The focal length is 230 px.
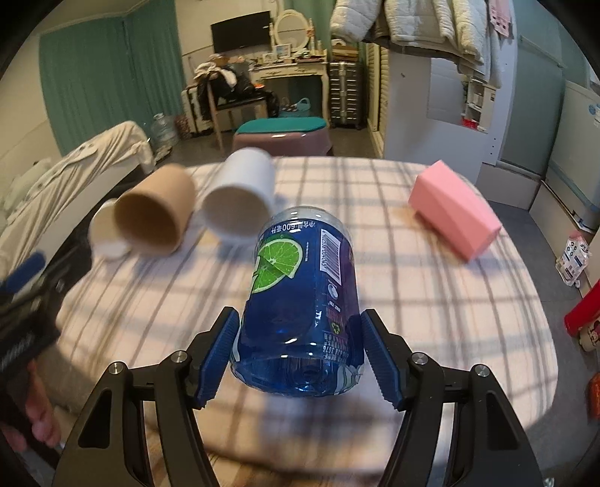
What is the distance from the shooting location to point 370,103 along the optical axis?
5.764 feet

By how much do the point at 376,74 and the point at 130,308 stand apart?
6.745 ft

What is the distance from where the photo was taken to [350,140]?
1841 millimetres

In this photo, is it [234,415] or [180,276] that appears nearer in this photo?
[234,415]

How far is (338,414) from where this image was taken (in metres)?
0.119

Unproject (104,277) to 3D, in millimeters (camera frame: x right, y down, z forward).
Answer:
(-249, 33, 216)

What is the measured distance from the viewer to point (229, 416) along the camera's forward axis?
0.120m

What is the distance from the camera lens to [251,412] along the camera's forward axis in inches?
4.82

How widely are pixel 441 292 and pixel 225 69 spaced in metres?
2.136

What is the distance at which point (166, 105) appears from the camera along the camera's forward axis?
2482mm

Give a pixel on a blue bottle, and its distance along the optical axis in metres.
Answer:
[304,296], 0.101 metres

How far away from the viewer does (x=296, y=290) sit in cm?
10.4

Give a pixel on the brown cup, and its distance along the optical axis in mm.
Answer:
[154, 217], 257 mm

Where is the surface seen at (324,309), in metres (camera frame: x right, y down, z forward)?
(0.011, 0.025, 0.097)

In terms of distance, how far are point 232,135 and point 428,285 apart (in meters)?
2.457

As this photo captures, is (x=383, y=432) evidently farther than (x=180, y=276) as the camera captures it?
No

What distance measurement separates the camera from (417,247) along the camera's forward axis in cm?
21.1

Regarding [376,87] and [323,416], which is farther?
[376,87]

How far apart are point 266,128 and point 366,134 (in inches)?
63.42
